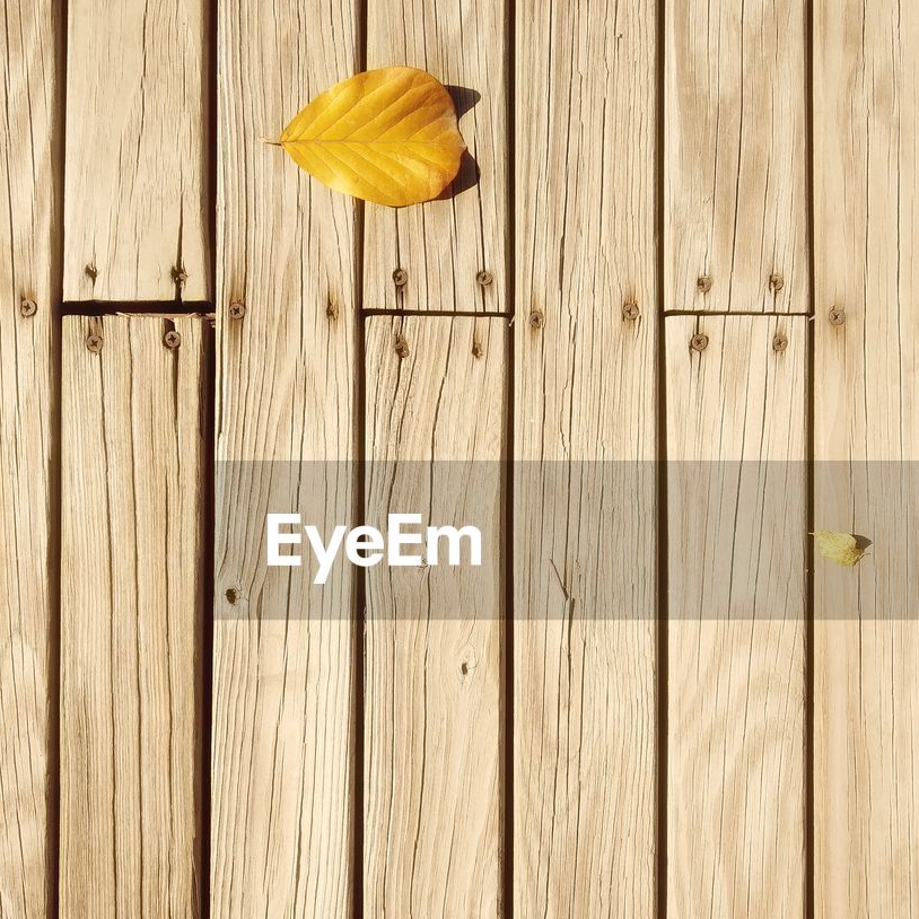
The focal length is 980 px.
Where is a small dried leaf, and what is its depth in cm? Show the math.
Pixel: (381, 137)
Endpoints: (280, 136), (463, 140)
Span in the image = sqrt((463 - 280)^2 + (140 - 136)^2) = 183 px
Real span ≈ 11.4 cm
Depth = focal length * real span / span in the image = 980 * 11.4 / 183 = 61.0 cm
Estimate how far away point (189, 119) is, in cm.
63.2
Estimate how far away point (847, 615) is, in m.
0.641
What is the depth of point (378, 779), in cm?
62.4
